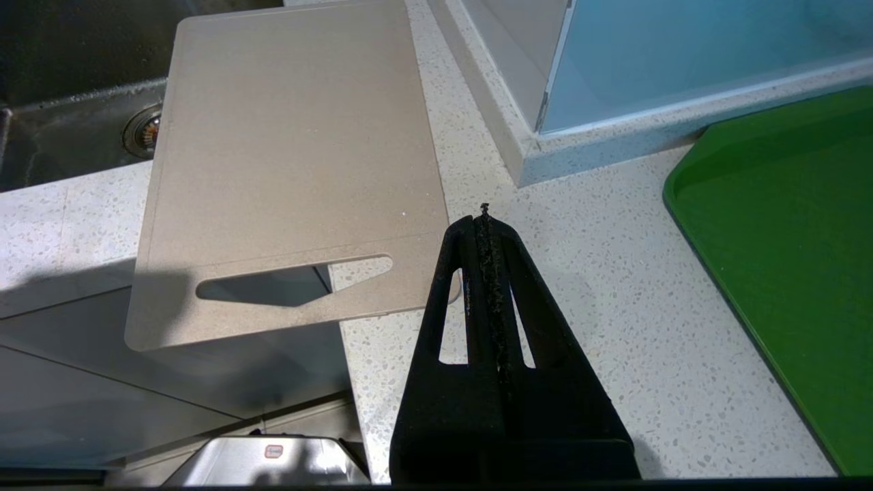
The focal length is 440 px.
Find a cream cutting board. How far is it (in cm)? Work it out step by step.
Position in the image: (286, 151)
Opposite edges: (149, 187), (433, 147)
Size in the image = √((433 − 149)² + (187 − 147)²) = 287 px
Actual size ≈ 24.7 cm
Distance from the camera = focal length × actual size ÷ size in the image = 440 × 24.7 ÷ 287 = 37.9 cm
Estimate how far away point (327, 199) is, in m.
0.362
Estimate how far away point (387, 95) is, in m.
0.412
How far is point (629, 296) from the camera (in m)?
0.320
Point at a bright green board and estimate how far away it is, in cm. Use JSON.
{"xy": [785, 239], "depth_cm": 34.3}
